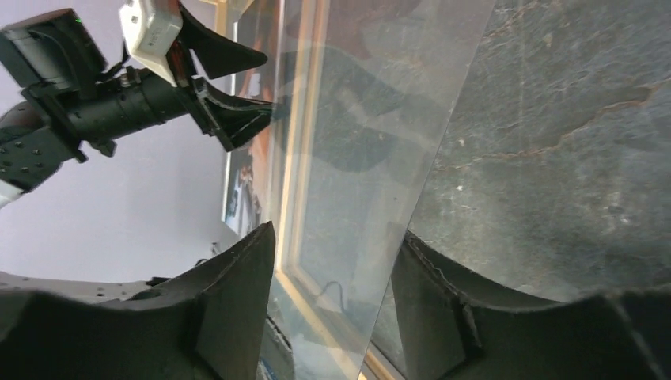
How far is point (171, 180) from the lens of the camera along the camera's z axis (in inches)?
32.55

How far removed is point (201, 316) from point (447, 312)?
5.5 cm

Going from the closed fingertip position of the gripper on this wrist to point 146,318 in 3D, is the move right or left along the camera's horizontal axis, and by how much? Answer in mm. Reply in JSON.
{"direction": "left", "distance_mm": 27}

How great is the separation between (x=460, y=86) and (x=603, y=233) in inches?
3.79

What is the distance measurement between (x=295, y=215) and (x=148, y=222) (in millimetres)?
599

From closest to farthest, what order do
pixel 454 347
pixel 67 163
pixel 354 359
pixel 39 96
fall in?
pixel 454 347 < pixel 354 359 < pixel 39 96 < pixel 67 163

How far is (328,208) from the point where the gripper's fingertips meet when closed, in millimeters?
161

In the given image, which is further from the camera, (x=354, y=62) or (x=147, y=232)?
(x=147, y=232)

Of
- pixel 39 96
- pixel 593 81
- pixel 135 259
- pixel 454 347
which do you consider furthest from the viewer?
pixel 135 259

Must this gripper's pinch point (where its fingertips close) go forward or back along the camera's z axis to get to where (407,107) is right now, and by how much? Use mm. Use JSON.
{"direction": "forward", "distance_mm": 68}

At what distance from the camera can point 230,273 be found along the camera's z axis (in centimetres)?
9.2

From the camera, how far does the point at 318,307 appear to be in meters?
0.315

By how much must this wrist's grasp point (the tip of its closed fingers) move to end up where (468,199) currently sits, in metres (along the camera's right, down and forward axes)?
(0.071, -0.012, 0.025)

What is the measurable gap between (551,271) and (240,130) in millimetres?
323

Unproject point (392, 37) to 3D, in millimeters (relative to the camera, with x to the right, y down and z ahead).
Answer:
(40, -104, 232)

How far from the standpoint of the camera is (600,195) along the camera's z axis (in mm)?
123

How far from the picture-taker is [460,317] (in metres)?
0.071

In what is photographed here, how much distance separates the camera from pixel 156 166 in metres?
0.809

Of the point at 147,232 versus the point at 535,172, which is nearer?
the point at 535,172

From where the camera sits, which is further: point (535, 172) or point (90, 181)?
point (90, 181)

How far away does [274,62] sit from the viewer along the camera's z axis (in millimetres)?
449

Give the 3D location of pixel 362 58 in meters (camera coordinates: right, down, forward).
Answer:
(0.022, -0.103, 0.265)

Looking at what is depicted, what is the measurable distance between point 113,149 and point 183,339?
1.273 feet

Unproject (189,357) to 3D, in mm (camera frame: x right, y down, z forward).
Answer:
(-29, 33, 67)

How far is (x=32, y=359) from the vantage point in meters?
0.037

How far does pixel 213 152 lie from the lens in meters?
0.864

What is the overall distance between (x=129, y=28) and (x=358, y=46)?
188 millimetres
